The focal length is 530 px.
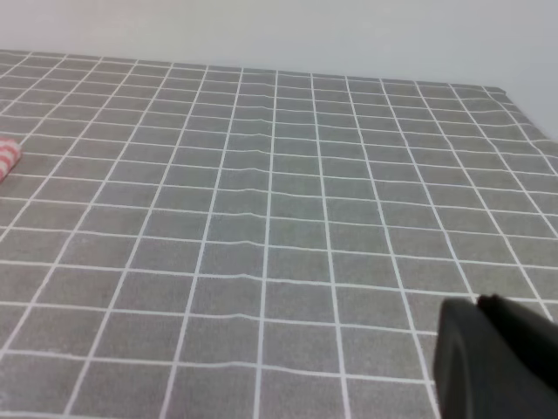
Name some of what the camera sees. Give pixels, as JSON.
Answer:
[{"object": "towel", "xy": [8, 157]}]

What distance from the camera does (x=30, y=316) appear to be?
0.33 metres

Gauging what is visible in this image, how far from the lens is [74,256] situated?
15.07 inches

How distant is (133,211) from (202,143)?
0.14 meters

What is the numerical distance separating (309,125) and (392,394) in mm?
371

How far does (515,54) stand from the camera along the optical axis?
731 millimetres

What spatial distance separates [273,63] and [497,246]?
0.44 metres

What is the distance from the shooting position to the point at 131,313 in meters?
0.34

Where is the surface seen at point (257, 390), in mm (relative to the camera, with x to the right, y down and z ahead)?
(-6, 93, 297)

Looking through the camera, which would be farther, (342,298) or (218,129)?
(218,129)

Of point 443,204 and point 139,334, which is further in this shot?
point 443,204

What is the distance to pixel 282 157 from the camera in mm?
534

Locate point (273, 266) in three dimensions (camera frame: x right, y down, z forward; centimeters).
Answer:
(0.3, 3.2, 38.9)

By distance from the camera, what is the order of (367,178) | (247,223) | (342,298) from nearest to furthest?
(342,298), (247,223), (367,178)

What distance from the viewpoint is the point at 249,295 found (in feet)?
1.18

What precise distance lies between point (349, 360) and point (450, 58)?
55.9 centimetres

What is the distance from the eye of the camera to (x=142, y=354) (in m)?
0.31

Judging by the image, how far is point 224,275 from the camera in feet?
1.24
